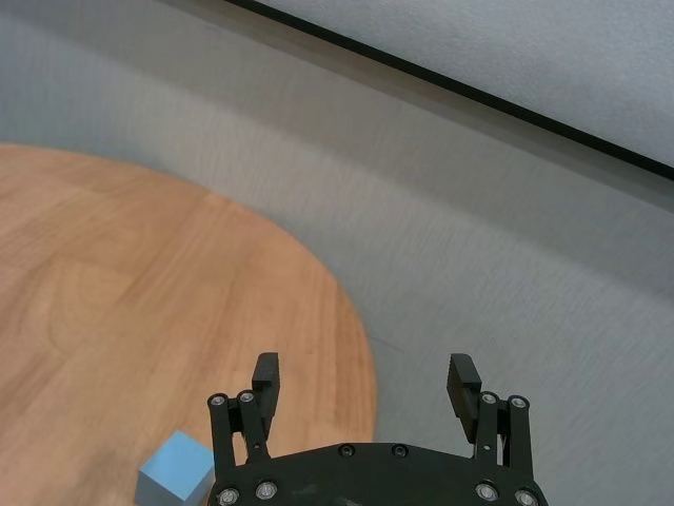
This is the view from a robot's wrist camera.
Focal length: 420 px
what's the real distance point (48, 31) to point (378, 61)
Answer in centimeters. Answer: 46.6 cm
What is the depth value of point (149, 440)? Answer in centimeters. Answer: 25.9 cm
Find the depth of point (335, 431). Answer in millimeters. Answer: 311 mm
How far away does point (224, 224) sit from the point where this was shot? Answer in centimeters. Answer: 52.7 cm
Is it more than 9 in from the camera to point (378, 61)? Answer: yes
